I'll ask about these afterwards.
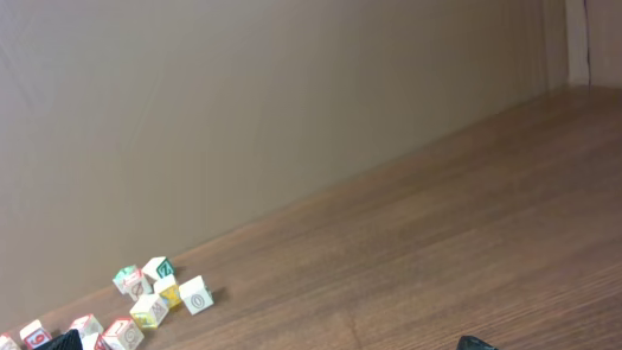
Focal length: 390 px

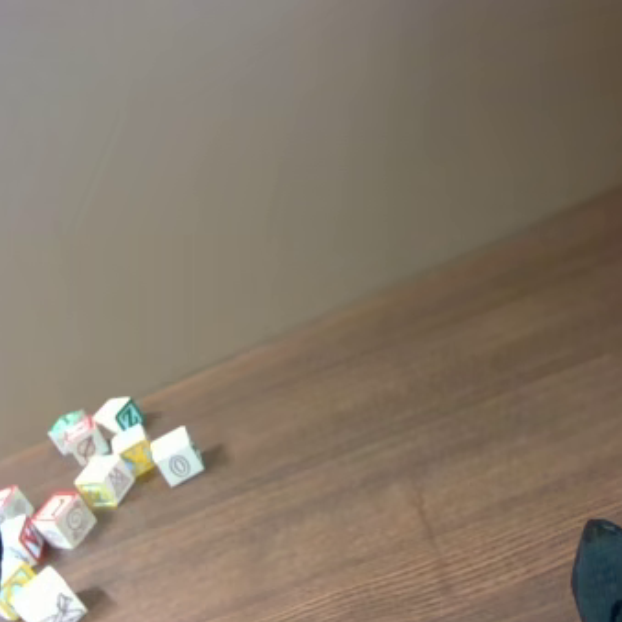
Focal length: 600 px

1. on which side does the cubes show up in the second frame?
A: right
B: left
B: left
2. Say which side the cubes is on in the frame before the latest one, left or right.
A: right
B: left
B: left
